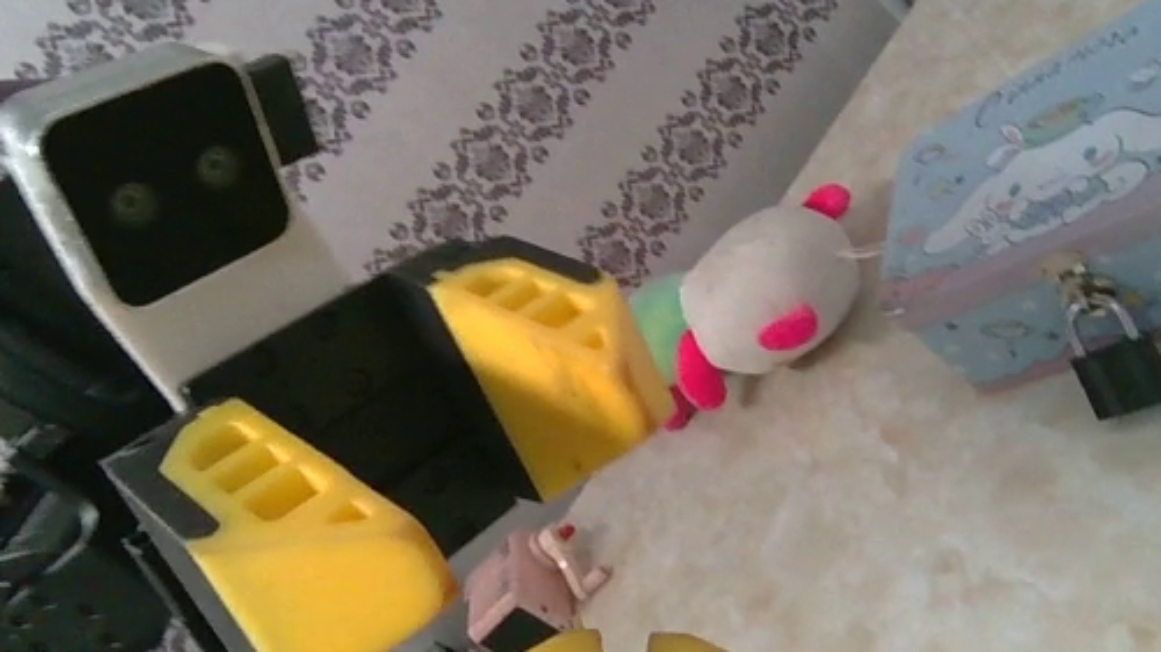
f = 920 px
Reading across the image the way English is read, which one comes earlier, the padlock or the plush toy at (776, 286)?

the plush toy

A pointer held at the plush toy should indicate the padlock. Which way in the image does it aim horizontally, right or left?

right

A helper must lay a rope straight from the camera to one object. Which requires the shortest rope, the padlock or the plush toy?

the padlock

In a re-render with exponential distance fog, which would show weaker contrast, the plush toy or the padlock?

the plush toy

